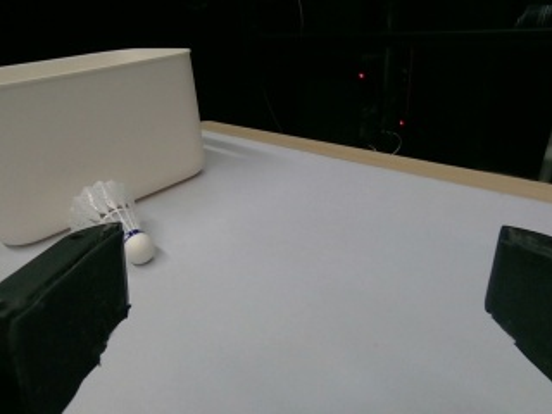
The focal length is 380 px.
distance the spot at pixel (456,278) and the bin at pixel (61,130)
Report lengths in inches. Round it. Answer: Close to 14 in.
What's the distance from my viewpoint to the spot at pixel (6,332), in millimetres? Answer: Roughly 54 mm.
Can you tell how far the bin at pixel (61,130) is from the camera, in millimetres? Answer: Estimated at 336 mm.
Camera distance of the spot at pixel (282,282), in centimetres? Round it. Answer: It's 28 cm away.
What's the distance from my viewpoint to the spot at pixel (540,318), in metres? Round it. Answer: The depth is 0.07 m.
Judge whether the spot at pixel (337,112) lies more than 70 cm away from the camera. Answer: yes
